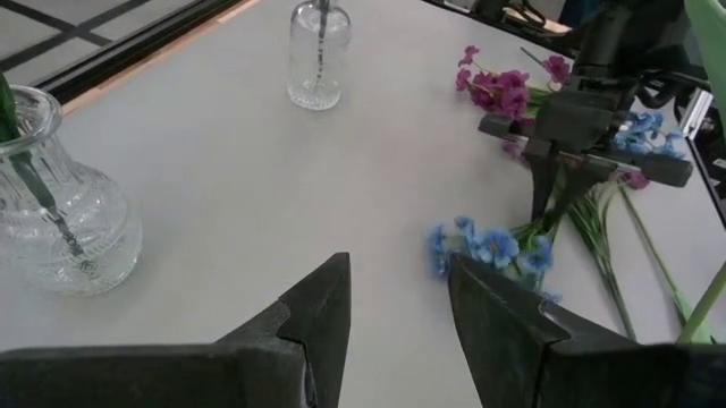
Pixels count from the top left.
> To line up with the vase at pixel <69, 217>, should the gripper sidestep left or right?
(a) right
(b) left
b
> Horizontal direction for moving the vase at pixel <69, 217> to the blue bloom at pixel <497, 251>? (left/right)
(a) right
(b) left
a
> To reach the leaf at pixel <682, 307>, which way would the vase at pixel <69, 217> need to slide across the image, right or left?
(a) right
(b) left
a
> To bring the leaf at pixel <682, 307> over to the vase at pixel <69, 217>, does the robot need to move it down or up in the image?
(a) up
(b) down
a
> Which way, closer to the camera or farther from it, must the vase at pixel <69, 217> be carried to arrive at the blue bloom at pixel <497, 251>?
(a) farther
(b) closer
a
